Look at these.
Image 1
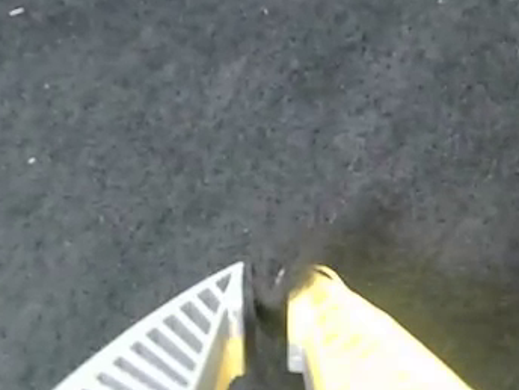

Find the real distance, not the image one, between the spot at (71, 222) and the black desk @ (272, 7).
approximately 6.1cm

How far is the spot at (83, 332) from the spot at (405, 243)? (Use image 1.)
approximately 6.9cm

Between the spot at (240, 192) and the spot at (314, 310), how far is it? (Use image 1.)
approximately 3.4cm

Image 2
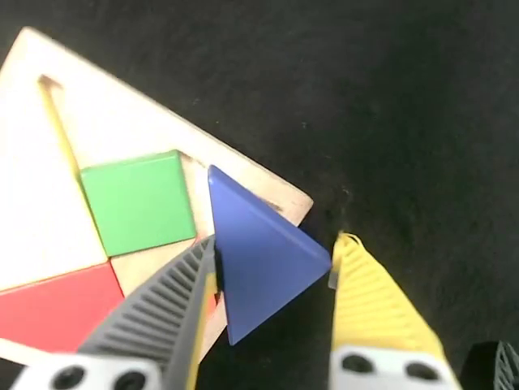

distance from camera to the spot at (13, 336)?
approximately 15.1cm

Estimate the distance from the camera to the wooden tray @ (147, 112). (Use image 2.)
approximately 13.5cm

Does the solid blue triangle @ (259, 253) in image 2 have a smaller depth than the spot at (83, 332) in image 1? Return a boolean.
true

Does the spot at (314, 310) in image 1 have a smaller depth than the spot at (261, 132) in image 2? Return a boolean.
true

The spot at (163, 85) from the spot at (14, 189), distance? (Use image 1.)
approximately 3.8cm

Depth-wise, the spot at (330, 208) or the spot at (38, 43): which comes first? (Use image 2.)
the spot at (38, 43)

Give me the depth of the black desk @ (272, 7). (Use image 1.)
approximately 14.1cm

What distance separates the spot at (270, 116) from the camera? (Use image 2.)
approximately 14.6cm

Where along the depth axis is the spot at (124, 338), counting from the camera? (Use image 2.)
approximately 8.3cm

